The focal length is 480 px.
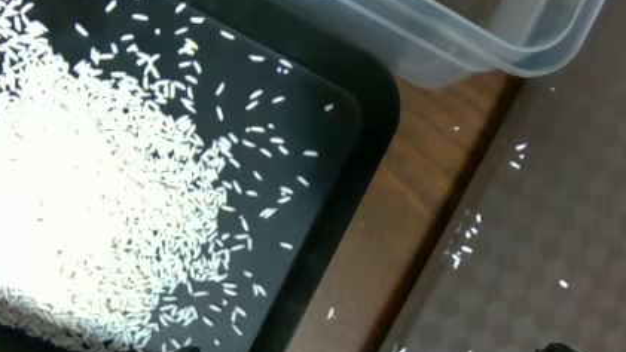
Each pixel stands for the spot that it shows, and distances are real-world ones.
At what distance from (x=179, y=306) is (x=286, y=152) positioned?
0.088 m

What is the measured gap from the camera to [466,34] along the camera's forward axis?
0.147 m

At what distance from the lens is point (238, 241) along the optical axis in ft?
0.767

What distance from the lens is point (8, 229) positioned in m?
0.228

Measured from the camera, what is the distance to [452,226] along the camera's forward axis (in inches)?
9.42

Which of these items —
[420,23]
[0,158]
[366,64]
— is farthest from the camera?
[0,158]

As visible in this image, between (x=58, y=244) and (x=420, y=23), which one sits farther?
(x=58, y=244)

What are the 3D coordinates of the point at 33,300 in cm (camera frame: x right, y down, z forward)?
(-12.4, 5.6, 22.7)

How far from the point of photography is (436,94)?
0.244 m

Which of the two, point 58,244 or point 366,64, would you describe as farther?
point 58,244

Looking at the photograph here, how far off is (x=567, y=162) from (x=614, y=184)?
3.2cm

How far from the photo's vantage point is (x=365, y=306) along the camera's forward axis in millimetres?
241

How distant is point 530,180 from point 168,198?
0.588 feet

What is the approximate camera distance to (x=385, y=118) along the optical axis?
0.698 ft

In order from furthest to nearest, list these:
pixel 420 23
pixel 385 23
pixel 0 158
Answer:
pixel 0 158 > pixel 385 23 > pixel 420 23

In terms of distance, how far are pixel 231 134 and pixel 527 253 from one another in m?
0.162

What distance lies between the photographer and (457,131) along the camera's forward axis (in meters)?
0.245

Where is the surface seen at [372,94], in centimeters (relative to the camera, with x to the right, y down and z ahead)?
(2.8, -3.7, 22.1)

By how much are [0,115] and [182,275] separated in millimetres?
105

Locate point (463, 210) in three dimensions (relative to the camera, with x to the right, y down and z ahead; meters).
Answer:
(0.076, 0.017, 0.238)

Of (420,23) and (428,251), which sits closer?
(420,23)

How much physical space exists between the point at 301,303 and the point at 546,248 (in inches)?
5.26

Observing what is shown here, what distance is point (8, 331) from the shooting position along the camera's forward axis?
0.226 metres
